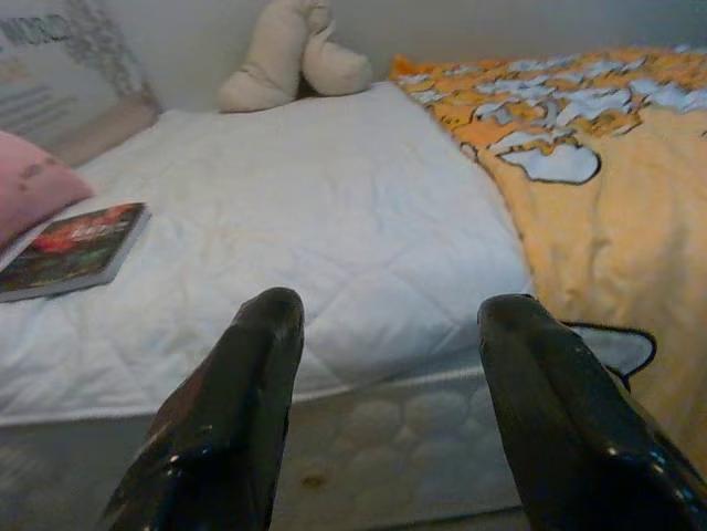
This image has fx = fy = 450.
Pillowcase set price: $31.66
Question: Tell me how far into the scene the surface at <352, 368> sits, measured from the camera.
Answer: 17.5 inches

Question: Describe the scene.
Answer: A bed with a white quilted cover stands against a pale wall, with a patterned orange and yellow cloth spread over its right side. A pink item and a flat item with a dark and red cover lie on the left, and a beige stuffed object sits at the back. Two dark gripper fingers reach in from the bottom of the view.

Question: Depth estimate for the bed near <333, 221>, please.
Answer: 21.5 inches

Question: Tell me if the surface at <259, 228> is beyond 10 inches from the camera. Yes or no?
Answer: yes

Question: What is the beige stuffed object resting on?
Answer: The white bed

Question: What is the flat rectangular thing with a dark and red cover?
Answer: A book or magazine

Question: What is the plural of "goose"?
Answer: Geese

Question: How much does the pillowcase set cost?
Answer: The pillowcase set costs $31.66.

